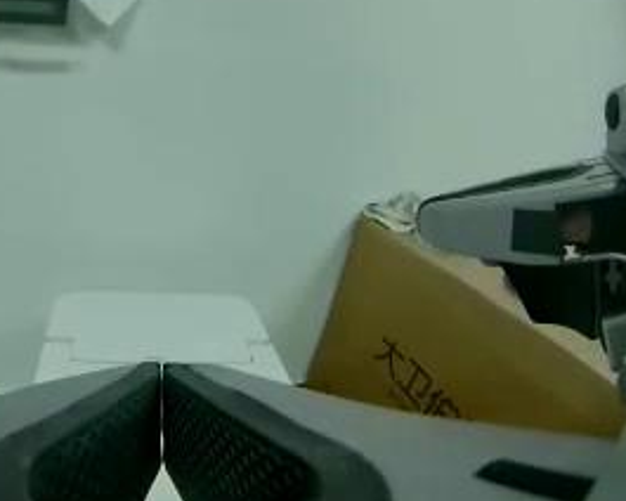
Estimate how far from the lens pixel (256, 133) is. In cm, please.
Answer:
Somewhere near 72.8 centimetres.
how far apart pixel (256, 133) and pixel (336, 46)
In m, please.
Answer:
Looks like 0.271 metres.
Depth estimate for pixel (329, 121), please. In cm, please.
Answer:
Roughly 81.0 centimetres from the viewpoint.
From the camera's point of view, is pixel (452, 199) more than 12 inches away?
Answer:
No
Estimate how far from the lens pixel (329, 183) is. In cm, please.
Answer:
Roughly 87.7 centimetres.
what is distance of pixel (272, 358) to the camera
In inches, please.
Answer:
24.7 inches from the camera.
